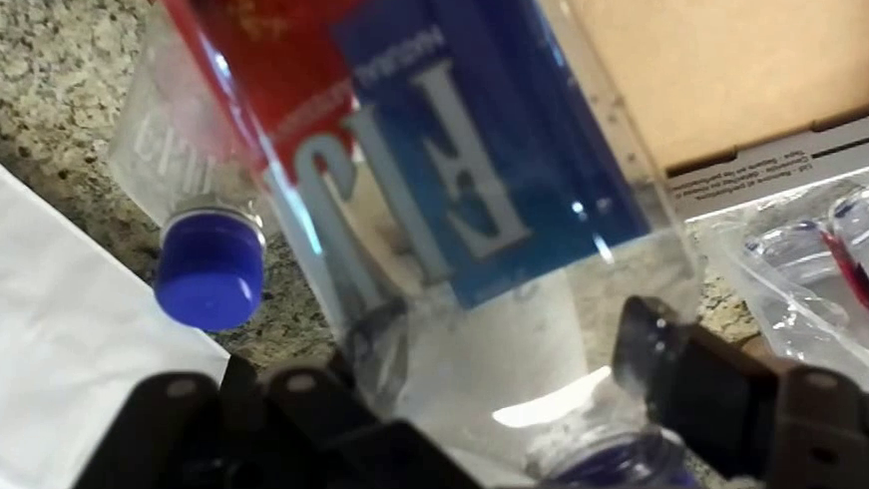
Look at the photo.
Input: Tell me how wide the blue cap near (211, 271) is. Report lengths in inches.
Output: 1.2 in.
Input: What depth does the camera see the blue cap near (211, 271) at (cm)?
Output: 20.8 cm.
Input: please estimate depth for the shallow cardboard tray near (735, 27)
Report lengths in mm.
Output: 379 mm.
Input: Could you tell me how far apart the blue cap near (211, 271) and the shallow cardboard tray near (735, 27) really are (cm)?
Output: 31.4 cm.
